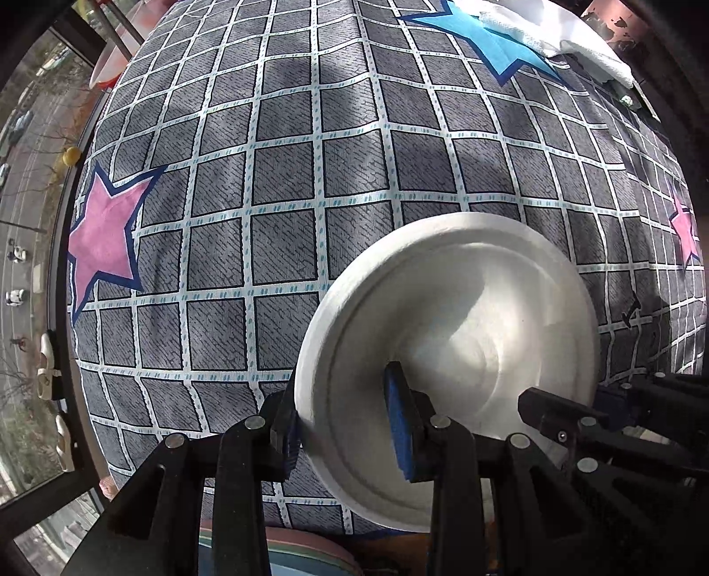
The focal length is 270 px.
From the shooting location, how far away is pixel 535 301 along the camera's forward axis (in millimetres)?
106

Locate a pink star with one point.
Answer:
(107,239)

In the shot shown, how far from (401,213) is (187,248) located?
0.14 m

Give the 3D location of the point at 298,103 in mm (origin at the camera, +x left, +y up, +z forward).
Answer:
(35, 142, 155)

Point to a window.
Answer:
(27, 222)

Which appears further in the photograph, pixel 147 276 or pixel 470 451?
pixel 147 276

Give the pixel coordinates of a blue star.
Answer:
[488, 35]

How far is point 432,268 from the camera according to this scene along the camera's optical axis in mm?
110

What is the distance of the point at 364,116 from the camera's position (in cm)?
15.4

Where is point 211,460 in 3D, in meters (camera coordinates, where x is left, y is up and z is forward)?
(0.042, -0.048, 0.065)

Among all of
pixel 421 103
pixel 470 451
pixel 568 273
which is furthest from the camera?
pixel 421 103

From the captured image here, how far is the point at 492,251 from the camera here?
0.338ft

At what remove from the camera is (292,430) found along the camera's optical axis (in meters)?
0.08

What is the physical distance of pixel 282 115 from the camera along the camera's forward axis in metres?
0.15

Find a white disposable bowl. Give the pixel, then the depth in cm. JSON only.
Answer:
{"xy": [470, 318], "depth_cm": 12.3}

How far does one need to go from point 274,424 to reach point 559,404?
11.8 cm

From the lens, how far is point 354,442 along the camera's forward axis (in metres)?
0.11

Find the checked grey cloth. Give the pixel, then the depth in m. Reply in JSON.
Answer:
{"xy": [309, 154], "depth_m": 0.155}

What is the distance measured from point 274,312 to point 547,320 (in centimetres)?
14.7

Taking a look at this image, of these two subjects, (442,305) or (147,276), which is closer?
(442,305)

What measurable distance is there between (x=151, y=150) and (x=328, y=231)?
0.17 metres

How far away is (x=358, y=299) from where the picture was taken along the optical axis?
0.10 m
